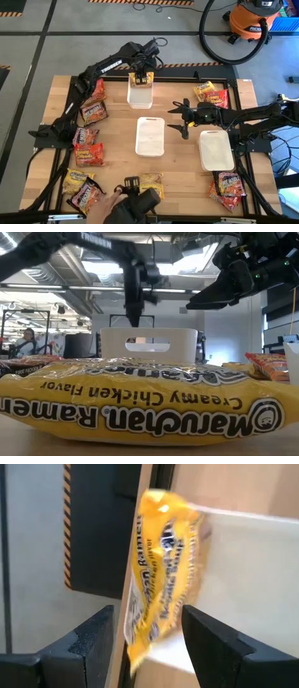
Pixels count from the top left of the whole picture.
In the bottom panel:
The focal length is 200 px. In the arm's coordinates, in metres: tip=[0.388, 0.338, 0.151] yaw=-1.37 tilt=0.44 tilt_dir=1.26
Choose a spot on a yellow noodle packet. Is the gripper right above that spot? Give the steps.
Yellow noodle packet: pixel (161, 569)
Where the gripper would land: (164, 596)
Error right in the image ~ -0.002 m
Error up in the image ~ 0.019 m
Image right, in the arm's axes = (cos(yaw), sin(yaw)) = (cos(-1.37), sin(-1.37)) = (0.199, -0.980)
Image up, in the arm's axes = (-sin(yaw), cos(yaw)) = (0.980, 0.199)
Move = error right * image right + error up * image up = -0.002 * (0.199, -0.980) + 0.019 * (0.980, 0.199) = (0.018, 0.006) m
New position = tip + move = (0.388, 0.338) + (0.018, 0.006) = (0.406, 0.344) m
Distance to move = sqrt(0.018**2 + 0.006**2) = 0.019 m
Lined up (within 0.02 m)? 0.019 < 0.02, so yes
